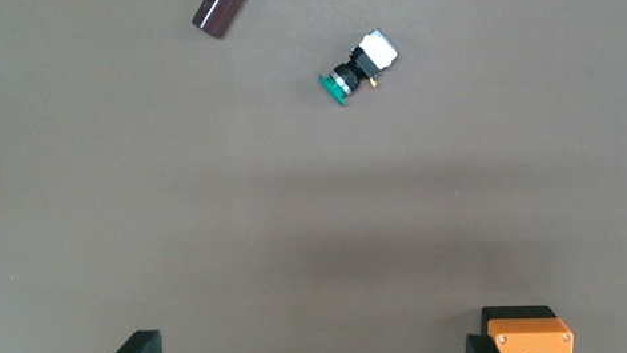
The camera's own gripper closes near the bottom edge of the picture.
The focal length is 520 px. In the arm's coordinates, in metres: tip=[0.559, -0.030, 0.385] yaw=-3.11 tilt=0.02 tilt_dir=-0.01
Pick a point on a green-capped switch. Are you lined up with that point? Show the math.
Green-capped switch: at (357, 68)
Going straight down, the gripper lands at: (346, 172)
Offset right in the image: about 0.012 m
Offset up in the image: about 0.108 m
Image right, in the arm's axes = (cos(yaw), sin(yaw)) = (cos(-3.11), sin(-3.11)) = (-1.000, -0.032)
Image up, in the arm's axes = (-sin(yaw), cos(yaw)) = (0.032, -1.000)
Move = offset right * image right + offset up * image up = 0.012 * (-1.000, -0.032) + 0.108 * (0.032, -1.000) = (-0.009, -0.108) m
Target = tip + move = (0.559, -0.030) + (-0.009, -0.108) = (0.550, -0.138) m
Distance to move = sqrt((-0.009)^2 + (-0.108)^2) = 0.108 m
Lined up (within 0.02 m)? 0.108 >= 0.02, so no
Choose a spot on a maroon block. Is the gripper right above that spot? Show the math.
Maroon block: at (218, 8)
Going straight down, the gripper lands at: (346, 172)
Offset right in the image: about -0.122 m
Offset up in the image: about 0.167 m
Image right, in the arm's axes = (cos(yaw), sin(yaw)) = (cos(-3.11), sin(-3.11)) = (-1.000, -0.032)
Image up, in the arm's axes = (-sin(yaw), cos(yaw)) = (0.032, -1.000)
Move = offset right * image right + offset up * image up = -0.122 * (-1.000, -0.032) + 0.167 * (0.032, -1.000) = (0.127, -0.163) m
Target = tip + move = (0.559, -0.030) + (0.127, -0.163) = (0.686, -0.193) m
Distance to move = sqrt(0.127^2 + (-0.163)^2) = 0.207 m
Lined up (within 0.02 m)? 0.207 >= 0.02, so no
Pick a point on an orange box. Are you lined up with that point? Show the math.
Orange box: at (531, 352)
Going straight down, the gripper lands at: (346, 172)
Offset right in the image: about 0.184 m
Offset up in the image: about -0.175 m
Image right, in the arm's axes = (cos(yaw), sin(yaw)) = (cos(-3.11), sin(-3.11)) = (-1.000, -0.032)
Image up, in the arm's axes = (-sin(yaw), cos(yaw)) = (0.032, -1.000)
Move = offset right * image right + offset up * image up = 0.184 * (-1.000, -0.032) + (-0.175) * (0.032, -1.000) = (-0.190, 0.169) m
Target = tip + move = (0.559, -0.030) + (-0.190, 0.169) = (0.369, 0.139) m
Distance to move = sqrt((-0.190)^2 + 0.169^2) = 0.254 m
Lined up (within 0.02 m)? 0.254 >= 0.02, so no
